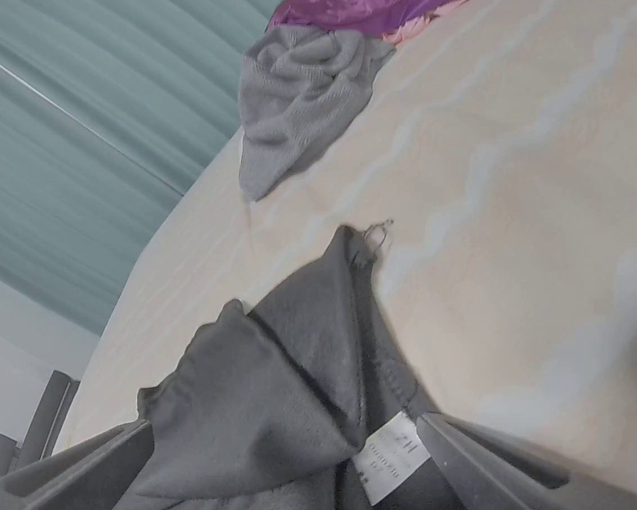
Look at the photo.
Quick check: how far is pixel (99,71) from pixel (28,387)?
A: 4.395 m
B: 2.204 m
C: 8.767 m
B
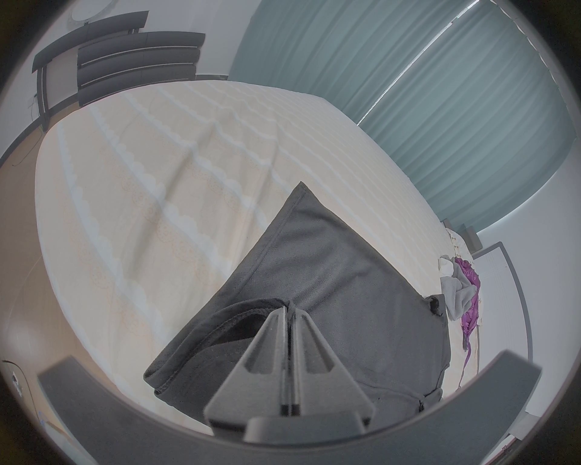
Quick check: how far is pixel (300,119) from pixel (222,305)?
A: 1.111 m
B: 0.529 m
B
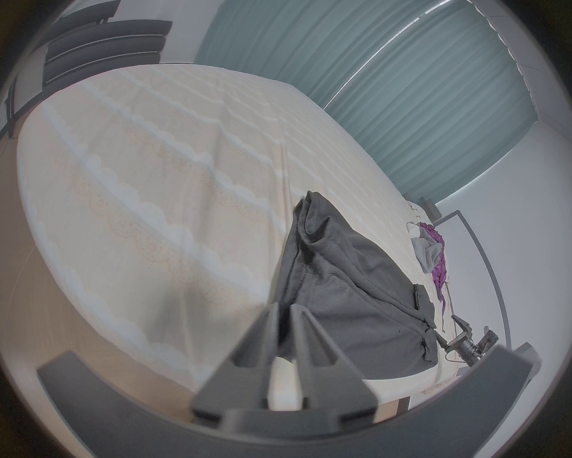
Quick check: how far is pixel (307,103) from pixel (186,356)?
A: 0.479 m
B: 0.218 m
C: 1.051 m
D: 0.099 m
C
